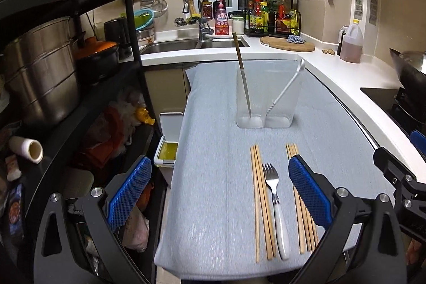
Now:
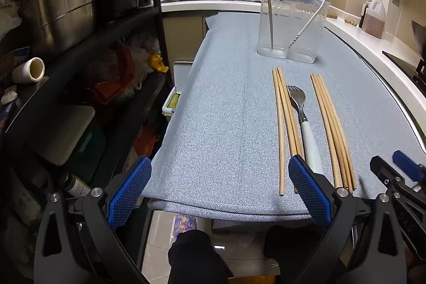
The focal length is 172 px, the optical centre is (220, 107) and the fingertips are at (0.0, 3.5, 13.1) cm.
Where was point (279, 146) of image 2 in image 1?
[255, 227]
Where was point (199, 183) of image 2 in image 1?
[199, 261]
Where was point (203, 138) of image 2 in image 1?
[197, 228]
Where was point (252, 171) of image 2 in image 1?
[236, 249]
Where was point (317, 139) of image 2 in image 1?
[288, 216]
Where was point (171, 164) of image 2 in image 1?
[178, 249]
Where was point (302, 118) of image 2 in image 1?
[275, 200]
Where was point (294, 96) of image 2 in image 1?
[269, 177]
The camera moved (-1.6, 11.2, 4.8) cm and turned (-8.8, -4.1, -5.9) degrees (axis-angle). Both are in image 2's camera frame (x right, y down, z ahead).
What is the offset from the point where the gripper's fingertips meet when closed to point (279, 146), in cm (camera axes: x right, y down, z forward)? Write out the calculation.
Match in image 1: (255, 227)
Lens distortion: too large to triangulate
Estimated depth ≈ 18.9 cm
Right of the camera ≈ 6.9 cm
Down from the camera ≈ 4.5 cm
Offset = (right, down, depth) − fingertips = (6.9, 4.5, 18.9) − (0.0, 3.5, 13.1) = (6.9, 1.0, 5.8) cm
Would the fingertips close on that exact spot? no
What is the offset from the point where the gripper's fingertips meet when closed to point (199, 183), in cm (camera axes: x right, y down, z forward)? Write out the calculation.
Match in image 1: (199, 261)
Lens distortion: too large to triangulate
Estimated depth ≈ 15.4 cm
Right of the camera ≈ -2.1 cm
Down from the camera ≈ 7.4 cm
Offset = (right, down, depth) − fingertips = (-2.1, 7.4, 15.4) − (0.0, 3.5, 13.1) = (-2.1, 3.9, 2.3) cm
Would the fingertips close on that exact spot? no
